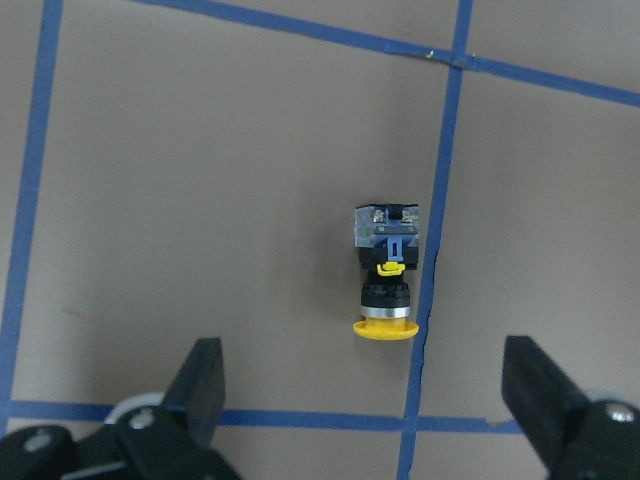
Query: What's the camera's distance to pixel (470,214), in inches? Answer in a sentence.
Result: It's roughly 12.2 inches from the lens.
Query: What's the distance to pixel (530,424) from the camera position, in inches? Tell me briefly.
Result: Depth: 4.9 inches.
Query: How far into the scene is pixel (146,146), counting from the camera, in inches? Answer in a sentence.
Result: It's about 10.5 inches away.
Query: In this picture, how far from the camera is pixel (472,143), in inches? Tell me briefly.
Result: Roughly 12.2 inches from the viewpoint.
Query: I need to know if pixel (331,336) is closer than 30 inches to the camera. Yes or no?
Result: yes
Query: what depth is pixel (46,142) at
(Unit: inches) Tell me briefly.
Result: Depth: 10.1 inches.
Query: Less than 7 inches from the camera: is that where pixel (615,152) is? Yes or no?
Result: no
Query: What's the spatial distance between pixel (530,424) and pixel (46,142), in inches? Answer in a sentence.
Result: It's about 10.5 inches.
